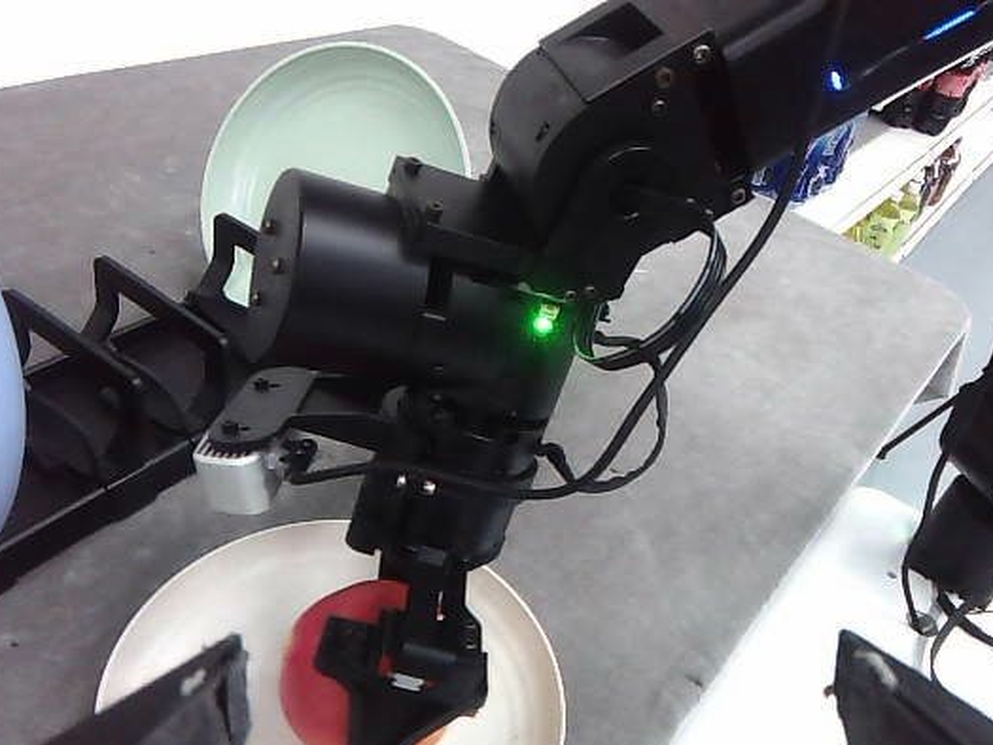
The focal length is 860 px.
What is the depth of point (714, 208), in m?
0.268
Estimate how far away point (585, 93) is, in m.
0.234
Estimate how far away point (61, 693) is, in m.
0.382
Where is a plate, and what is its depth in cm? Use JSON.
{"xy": [339, 108], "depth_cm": 58.2}
